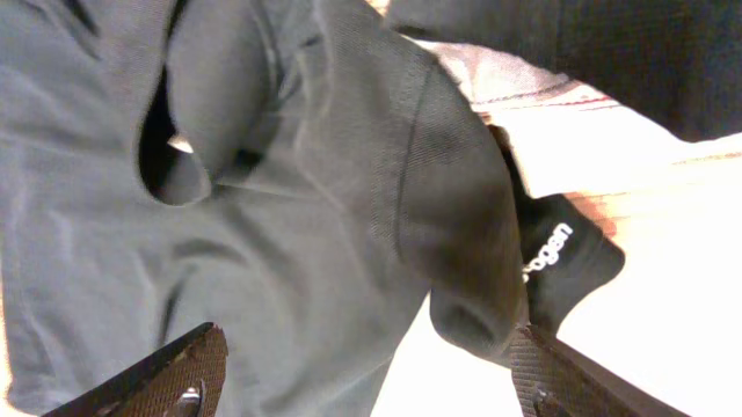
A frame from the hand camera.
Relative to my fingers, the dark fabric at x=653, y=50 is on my right.
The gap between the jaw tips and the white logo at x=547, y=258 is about 12.8 cm.
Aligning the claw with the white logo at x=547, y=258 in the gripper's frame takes 8.9 cm right and 3.0 cm down.
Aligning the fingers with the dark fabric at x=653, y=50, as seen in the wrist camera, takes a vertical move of 6.9 cm up.
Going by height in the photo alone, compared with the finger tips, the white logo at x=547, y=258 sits higher.
